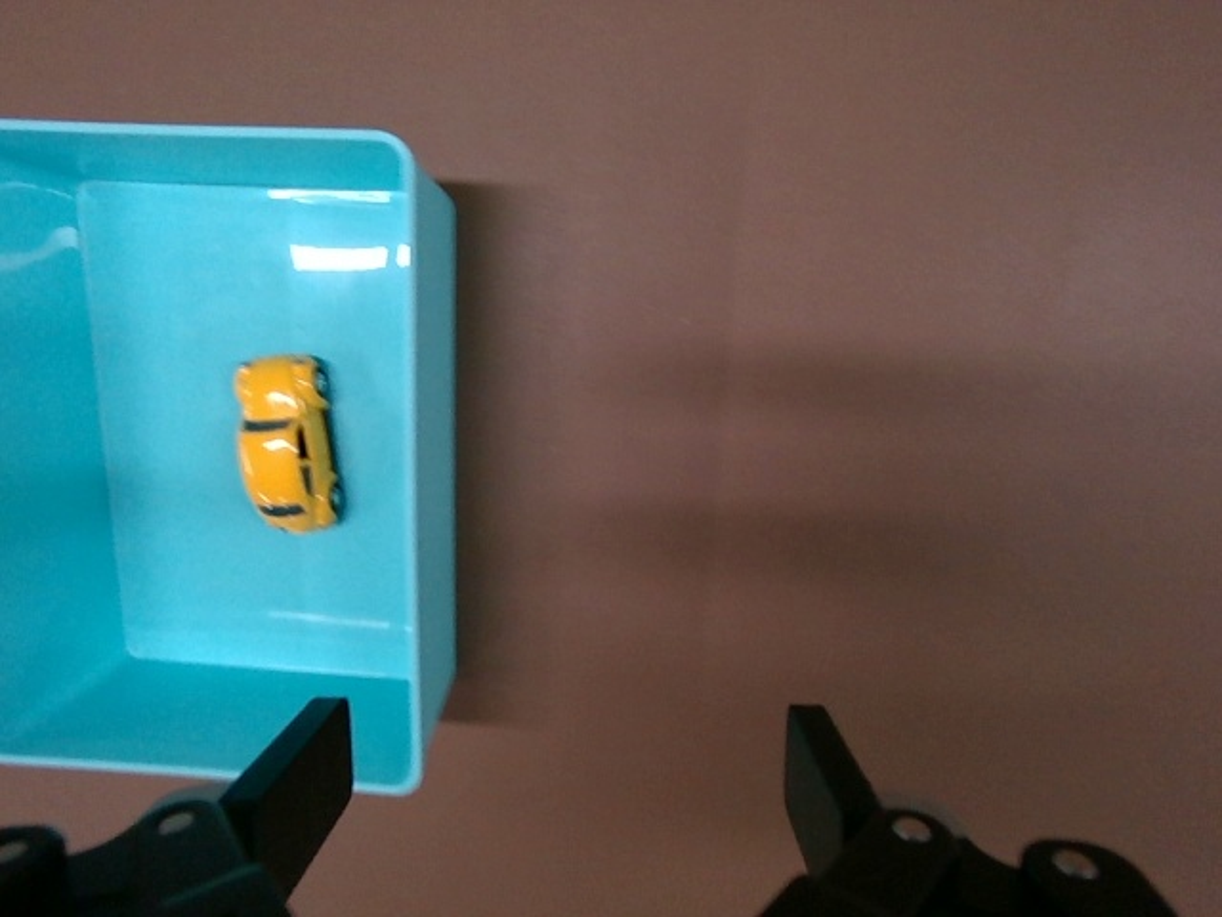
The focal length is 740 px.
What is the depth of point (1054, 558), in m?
0.43
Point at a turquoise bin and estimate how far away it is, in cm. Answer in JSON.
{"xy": [172, 625], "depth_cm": 48.1}
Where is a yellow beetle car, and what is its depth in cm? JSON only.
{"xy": [291, 478], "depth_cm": 41.5}
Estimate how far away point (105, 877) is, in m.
0.10
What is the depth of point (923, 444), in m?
0.42
